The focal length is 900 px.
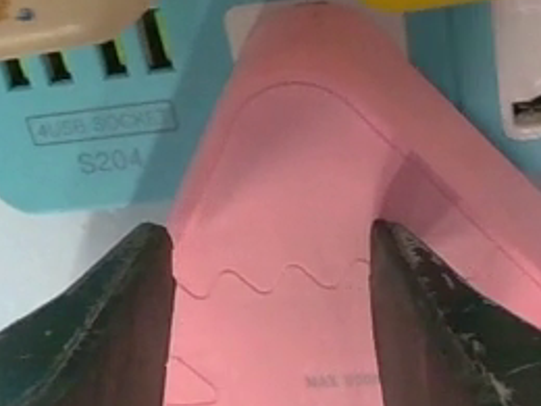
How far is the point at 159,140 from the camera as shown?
183mm

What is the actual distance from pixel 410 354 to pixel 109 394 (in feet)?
0.126

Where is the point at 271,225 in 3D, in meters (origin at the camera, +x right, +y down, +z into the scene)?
(0.000, 0.004, 0.159)

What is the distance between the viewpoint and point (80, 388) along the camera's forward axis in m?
0.082

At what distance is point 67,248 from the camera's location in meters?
0.241

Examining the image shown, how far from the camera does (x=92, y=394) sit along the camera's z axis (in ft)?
0.284

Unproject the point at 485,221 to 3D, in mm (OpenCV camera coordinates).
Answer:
(37, 3, 153)

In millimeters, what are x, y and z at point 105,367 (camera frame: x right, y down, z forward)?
(-17, 17, 93)

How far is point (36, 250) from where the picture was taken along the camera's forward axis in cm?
24.4

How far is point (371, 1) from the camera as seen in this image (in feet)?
0.341

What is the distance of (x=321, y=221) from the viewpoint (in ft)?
0.514

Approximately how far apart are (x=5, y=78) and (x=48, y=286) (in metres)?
0.082

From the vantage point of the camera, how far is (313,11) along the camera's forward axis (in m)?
0.162

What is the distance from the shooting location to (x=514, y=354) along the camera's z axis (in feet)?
0.295

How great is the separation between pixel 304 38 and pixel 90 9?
0.051 metres
